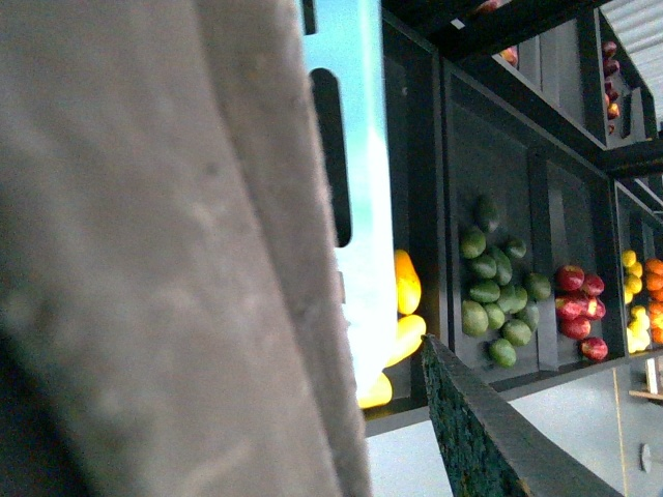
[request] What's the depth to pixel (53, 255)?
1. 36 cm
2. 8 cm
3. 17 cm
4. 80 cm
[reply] 2
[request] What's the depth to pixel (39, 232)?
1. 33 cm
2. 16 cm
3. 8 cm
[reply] 3
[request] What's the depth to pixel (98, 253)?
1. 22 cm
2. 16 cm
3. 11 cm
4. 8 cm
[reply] 4
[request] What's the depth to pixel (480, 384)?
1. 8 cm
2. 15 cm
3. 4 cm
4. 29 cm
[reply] 1
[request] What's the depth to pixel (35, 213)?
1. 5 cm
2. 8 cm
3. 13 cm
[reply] 2
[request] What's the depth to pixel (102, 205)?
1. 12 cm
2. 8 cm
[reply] 2
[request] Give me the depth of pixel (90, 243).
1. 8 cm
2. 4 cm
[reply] 1
